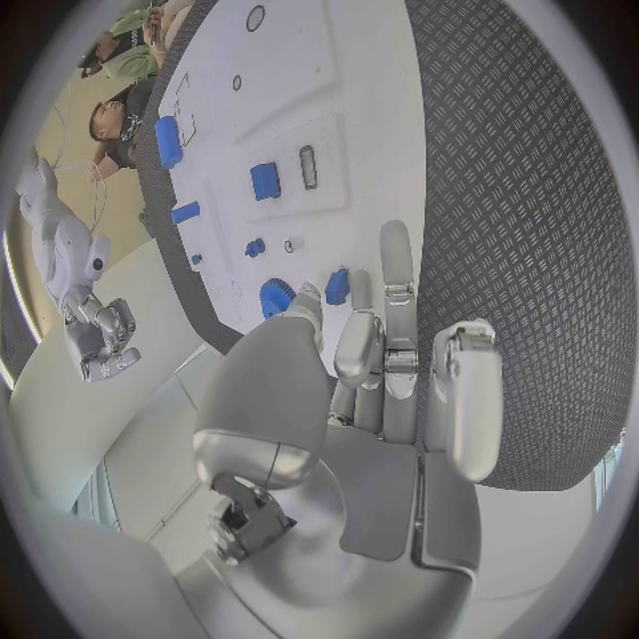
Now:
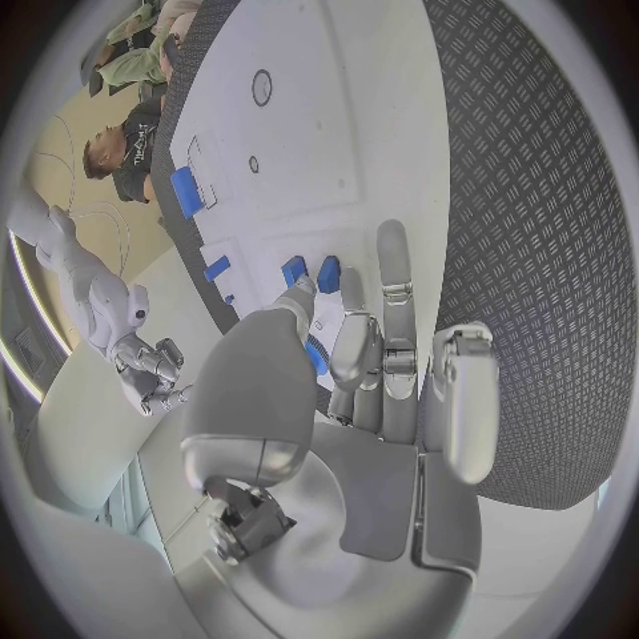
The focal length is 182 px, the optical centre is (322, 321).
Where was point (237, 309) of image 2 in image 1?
[204, 276]
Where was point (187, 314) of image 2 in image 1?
[159, 311]
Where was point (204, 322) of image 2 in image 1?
[176, 322]
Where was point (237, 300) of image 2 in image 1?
[206, 262]
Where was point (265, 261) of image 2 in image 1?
[235, 194]
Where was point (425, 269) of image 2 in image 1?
[404, 146]
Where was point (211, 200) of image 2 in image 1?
[189, 132]
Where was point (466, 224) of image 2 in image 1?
[441, 103]
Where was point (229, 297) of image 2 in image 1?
[196, 257]
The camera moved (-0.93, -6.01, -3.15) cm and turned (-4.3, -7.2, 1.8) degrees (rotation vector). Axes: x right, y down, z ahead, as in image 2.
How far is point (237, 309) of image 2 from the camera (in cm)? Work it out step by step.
Same point in image 1: (204, 276)
Lens distortion: too large to triangulate
Estimated depth ≈ 32.4 cm
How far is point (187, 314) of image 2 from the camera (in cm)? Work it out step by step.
Same point in image 1: (159, 311)
Lens distortion: too large to triangulate
Estimated depth ≈ 118.1 cm
